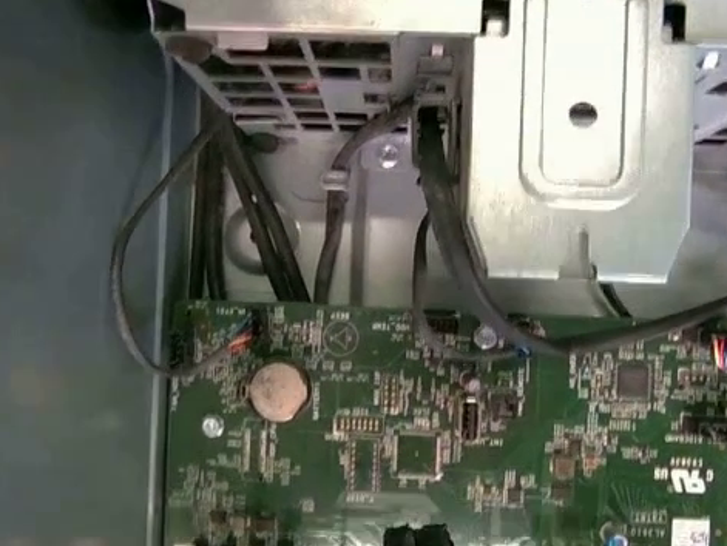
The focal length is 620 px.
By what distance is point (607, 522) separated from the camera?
0.207 metres

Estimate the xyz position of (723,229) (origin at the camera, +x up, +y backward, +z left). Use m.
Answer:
(0.016, -0.222, -0.133)

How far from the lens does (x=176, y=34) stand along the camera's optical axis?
14.5 centimetres

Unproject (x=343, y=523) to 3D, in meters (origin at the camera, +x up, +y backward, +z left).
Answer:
(-0.088, -0.212, 0.007)

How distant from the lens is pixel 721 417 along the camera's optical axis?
206 mm

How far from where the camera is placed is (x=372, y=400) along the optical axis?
214mm

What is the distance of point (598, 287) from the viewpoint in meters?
0.223

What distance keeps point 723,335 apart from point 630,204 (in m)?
0.090

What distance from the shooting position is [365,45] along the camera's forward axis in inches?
5.87

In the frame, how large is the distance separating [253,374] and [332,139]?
0.298 feet

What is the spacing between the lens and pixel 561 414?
210 mm

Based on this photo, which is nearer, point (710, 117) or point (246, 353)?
point (710, 117)

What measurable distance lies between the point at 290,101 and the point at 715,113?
5.03 inches

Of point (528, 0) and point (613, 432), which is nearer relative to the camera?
point (528, 0)

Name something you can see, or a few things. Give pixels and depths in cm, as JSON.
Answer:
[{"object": "coin battery", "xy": [277, 392], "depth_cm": 20.9}, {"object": "metal drive cage", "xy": [582, 107], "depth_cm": 13.4}]

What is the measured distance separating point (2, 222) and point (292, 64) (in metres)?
0.079

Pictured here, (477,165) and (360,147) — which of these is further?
(360,147)

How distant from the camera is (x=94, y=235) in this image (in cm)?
16.8
